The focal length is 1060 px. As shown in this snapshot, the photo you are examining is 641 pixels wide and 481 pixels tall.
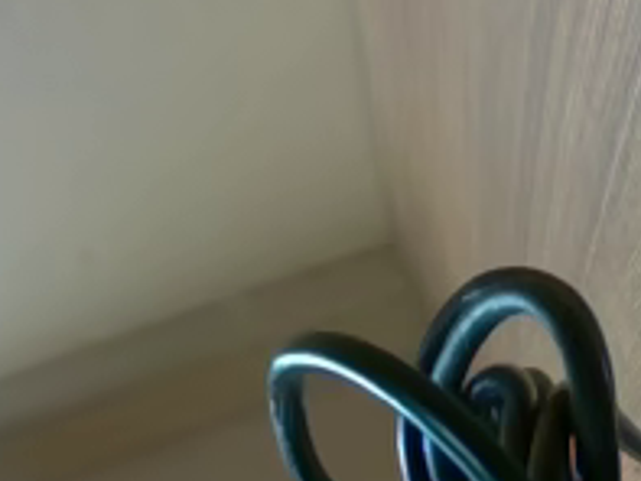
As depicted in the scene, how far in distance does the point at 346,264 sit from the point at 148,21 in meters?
0.411

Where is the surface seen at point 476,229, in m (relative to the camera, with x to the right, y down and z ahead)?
(0.084, -0.006, 0.564)

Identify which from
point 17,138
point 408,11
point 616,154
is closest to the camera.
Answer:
point 616,154

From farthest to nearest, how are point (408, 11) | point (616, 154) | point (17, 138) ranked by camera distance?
point (17, 138)
point (408, 11)
point (616, 154)

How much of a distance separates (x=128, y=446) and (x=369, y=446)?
0.750 ft

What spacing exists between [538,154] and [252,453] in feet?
2.200

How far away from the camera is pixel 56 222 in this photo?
0.825 metres

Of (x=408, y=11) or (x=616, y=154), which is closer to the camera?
(x=616, y=154)

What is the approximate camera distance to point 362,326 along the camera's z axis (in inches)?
39.57

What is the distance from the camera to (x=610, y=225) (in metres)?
0.326

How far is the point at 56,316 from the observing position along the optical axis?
95.5cm

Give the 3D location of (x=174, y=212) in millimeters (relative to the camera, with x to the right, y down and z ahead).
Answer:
(-106, -20, 866)

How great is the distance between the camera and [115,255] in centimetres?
89.5

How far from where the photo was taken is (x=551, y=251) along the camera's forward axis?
414 millimetres

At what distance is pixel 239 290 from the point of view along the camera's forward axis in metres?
1.018

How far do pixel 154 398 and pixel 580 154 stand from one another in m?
0.757

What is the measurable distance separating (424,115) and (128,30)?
0.185 m

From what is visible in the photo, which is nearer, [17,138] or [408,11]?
[408,11]

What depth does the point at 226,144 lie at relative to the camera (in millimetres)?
802

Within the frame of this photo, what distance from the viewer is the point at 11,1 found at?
618 millimetres

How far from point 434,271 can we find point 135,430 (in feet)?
1.199

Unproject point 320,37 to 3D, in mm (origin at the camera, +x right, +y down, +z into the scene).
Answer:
(4, -133, 719)
